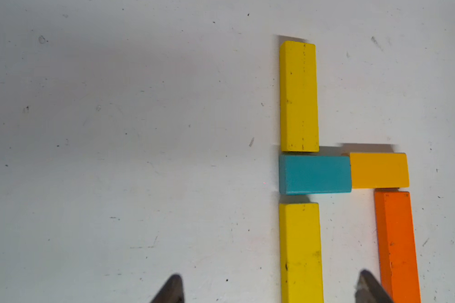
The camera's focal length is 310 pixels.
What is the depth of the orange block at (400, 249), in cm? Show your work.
Physical size ≈ 3.1 cm
Edges: (379, 251), (414, 248)
Apparent size = √((414 − 379)² + (251 − 248)²) = 35 px
Distance from the camera = focal length × physical size ÷ apparent size = 310 × 3.1 ÷ 35 = 27.5 cm
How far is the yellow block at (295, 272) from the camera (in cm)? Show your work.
Physical size ≈ 3.2 cm
Edges: (281, 273), (322, 272)
Apparent size = √((322 − 281)² + (273 − 272)²) = 41 px
Distance from the camera = focal length × physical size ÷ apparent size = 310 × 3.2 ÷ 41 = 24.2 cm
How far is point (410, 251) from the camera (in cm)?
26.5
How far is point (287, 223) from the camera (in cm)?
23.6
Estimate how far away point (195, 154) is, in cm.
23.8
